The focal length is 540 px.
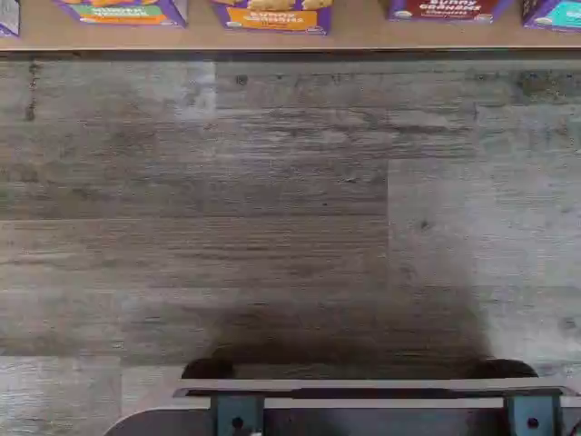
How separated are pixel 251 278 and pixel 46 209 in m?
0.315

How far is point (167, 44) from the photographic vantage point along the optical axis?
2.393ft

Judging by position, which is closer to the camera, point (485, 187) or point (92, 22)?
point (92, 22)

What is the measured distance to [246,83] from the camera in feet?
2.608

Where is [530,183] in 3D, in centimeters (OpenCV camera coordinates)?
(33.2, -6.3, 78.6)

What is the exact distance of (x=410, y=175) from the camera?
0.790m

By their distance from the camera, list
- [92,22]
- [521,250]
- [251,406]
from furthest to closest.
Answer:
[521,250], [92,22], [251,406]

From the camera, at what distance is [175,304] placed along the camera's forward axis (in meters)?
0.799

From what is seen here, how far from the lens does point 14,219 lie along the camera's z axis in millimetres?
804

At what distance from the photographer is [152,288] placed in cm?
80.0

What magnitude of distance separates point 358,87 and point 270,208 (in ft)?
0.708

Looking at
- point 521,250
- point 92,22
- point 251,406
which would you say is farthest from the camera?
point 521,250

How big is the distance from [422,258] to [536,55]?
330mm

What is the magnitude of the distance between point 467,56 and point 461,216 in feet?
0.749

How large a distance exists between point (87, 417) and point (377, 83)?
0.642m

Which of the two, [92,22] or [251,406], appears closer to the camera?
[251,406]

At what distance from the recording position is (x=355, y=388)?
52.9 cm

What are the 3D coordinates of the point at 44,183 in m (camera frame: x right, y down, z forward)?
(-0.370, -0.065, 0.802)

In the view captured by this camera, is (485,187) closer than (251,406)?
No

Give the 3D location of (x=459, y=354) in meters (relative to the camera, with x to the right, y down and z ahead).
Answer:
(0.232, 0.182, 0.790)

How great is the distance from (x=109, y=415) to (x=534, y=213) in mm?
679

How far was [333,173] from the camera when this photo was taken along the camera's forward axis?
0.793m

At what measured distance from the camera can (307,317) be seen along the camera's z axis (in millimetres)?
794
